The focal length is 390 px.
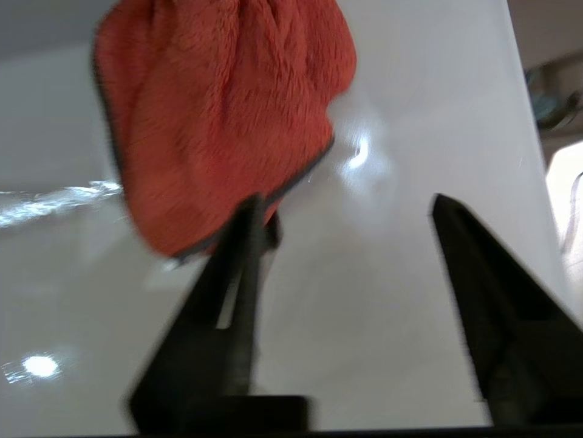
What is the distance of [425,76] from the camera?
21.2 cm

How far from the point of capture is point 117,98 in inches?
6.91

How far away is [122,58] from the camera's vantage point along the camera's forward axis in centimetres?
17.7

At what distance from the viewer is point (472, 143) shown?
0.716 ft

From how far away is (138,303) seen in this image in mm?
203

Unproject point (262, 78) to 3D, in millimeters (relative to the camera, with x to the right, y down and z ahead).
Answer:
(-11, -57, 160)

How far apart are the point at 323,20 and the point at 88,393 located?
8.79 inches

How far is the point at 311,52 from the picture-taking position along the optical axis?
193 millimetres

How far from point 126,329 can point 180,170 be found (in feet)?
0.304

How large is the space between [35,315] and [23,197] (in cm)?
5.7

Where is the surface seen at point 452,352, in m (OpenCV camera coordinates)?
(0.099, 0.082, 0.228)

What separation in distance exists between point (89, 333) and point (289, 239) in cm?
11.0

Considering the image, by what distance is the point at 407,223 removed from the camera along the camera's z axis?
0.714ft

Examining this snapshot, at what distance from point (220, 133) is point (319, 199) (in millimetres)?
69

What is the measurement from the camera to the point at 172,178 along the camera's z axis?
0.548 feet

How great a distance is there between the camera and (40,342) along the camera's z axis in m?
0.198

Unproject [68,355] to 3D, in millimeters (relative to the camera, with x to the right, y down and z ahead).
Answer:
(-110, 68, 200)

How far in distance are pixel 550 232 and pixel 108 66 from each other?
0.855 ft

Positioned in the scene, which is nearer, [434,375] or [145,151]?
[145,151]
